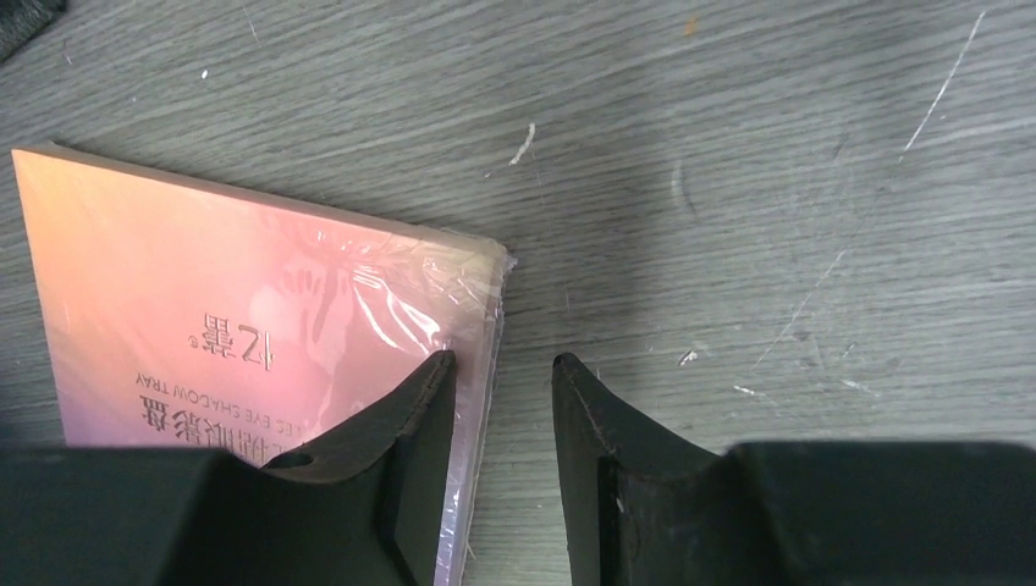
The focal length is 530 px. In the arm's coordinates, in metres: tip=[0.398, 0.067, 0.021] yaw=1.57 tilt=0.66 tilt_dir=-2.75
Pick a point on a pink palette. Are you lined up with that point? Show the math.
Pink palette: pixel (249, 308)
Where the gripper would land if lowered straight down: (510, 352)
Error right in the image: about -0.082 m
Error up in the image: about 0.010 m
Image right, in the arm's axes = (cos(yaw), sin(yaw)) = (cos(1.57), sin(1.57)) = (0.001, 1.000)
Image up, in the arm's axes = (-sin(yaw), cos(yaw)) = (-1.000, 0.001)
Move = error right * image right + error up * image up = -0.082 * (0.001, 1.000) + 0.010 * (-1.000, 0.001) = (-0.010, -0.082) m
New position = tip + move = (0.398, 0.067) + (-0.010, -0.082) = (0.388, -0.015) m
Length of the move = sqrt((-0.010)^2 + (-0.082)^2) = 0.083 m
Lined up (within 0.02 m)? 0.083 >= 0.02, so no
